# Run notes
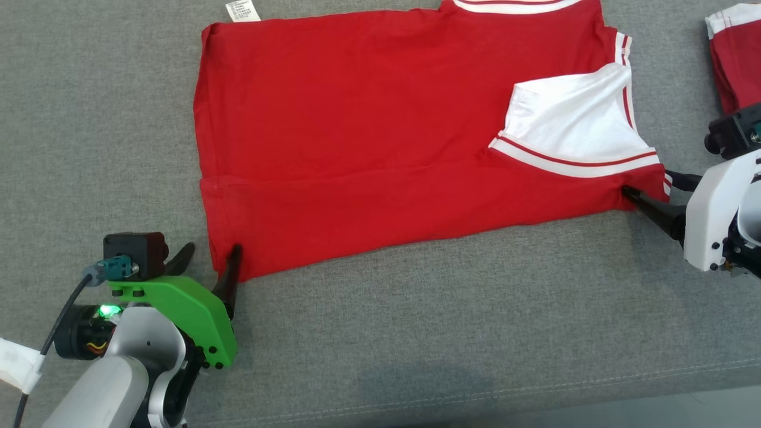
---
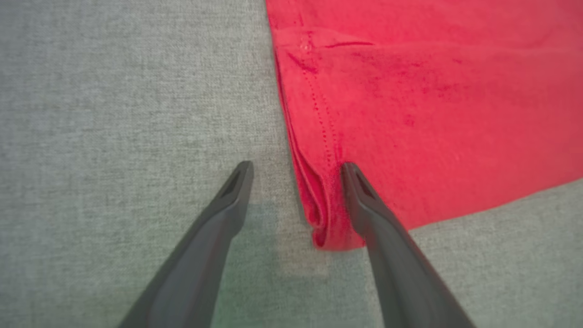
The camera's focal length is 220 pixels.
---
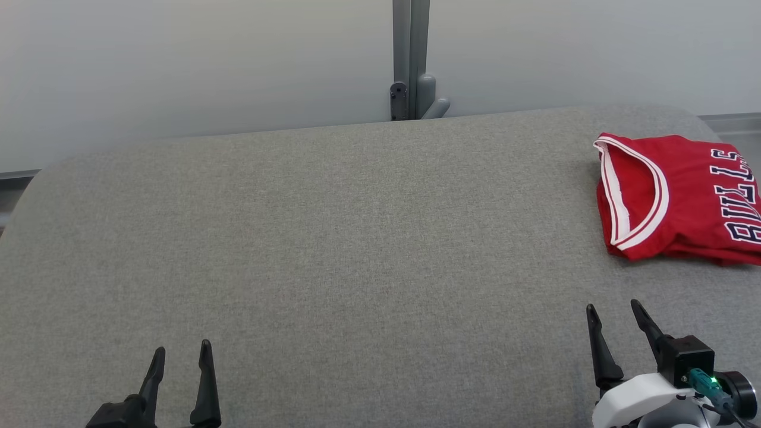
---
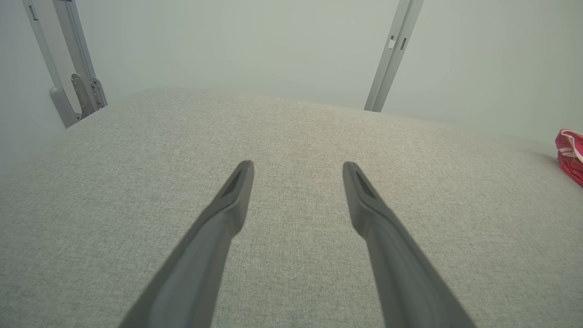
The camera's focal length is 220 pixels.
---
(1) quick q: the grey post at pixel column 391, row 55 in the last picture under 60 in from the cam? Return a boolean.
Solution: True
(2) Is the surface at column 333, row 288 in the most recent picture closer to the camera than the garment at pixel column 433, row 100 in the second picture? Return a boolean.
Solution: False
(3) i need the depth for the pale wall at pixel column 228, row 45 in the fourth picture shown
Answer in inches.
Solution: Approximately 28.0 in
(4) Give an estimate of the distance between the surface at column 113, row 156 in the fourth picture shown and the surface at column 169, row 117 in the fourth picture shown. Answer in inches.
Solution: Approximately 4.3 in
